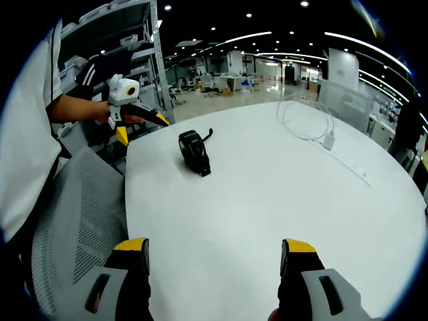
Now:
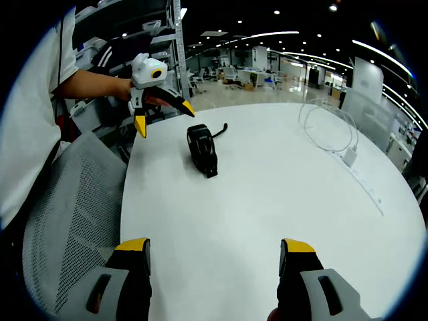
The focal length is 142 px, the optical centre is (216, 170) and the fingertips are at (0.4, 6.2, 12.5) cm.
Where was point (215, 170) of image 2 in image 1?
[208, 168]
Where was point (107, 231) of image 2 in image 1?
[113, 240]
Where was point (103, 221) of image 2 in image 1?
[108, 231]
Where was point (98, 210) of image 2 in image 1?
[102, 220]
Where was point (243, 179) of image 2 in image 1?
[233, 174]
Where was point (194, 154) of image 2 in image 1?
[188, 157]
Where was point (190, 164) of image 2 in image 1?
[184, 167]
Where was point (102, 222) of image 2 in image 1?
[107, 231]
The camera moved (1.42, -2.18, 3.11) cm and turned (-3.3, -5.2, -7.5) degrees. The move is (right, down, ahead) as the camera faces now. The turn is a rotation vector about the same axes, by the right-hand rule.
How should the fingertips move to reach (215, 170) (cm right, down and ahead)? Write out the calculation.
Same point in image 1: (208, 168)
Lens distortion: small
Corrected for the turn = (208, 168) rotated by (3.3, 5.2, 7.5) degrees = (222, 160)
Shift in y = 160 − 170 = -10 px
Pixels from centre = 160 − 170 = -10 px
Depth = (focal length × move down − pixels from centre × move ahead) ÷ shift = (142 × (-2.18) − (-10) × 3.11) ÷ (-10) = (-309.56 − (-31.1)) ÷ (-10) = -278.46 ÷ (-10) = 27.8 cm
Right of the camera = (x − centre x) × depth ÷ focal length = (215 − 216) × 27.8 ÷ 142 = -0.2 cm
Down from the camera = (y − centre y) × depth ÷ focal length = (170 − 170) × 27.8 ÷ 142 = 0.0 cm
From the fingertips = (right, down, depth) − fingertips = (-0.2, 0.0, 27.8) − (0.4, 6.2, 12.5) = (-0.6, -6.2, 15.3) cm
Between the fingers? no
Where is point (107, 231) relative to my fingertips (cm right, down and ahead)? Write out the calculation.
Same point in image 1: (113, 240)
Lens distortion: too large to triangulate
Depth ≈ 19.6 cm
Right of the camera ≈ -21.2 cm
Down from the camera ≈ 11.9 cm
From the fingertips = (right, down, depth) − fingertips = (-21.2, 11.9, 19.6) − (0.4, 6.2, 12.5) = (-21.6, 5.7, 7.1) cm
Between the fingers? no
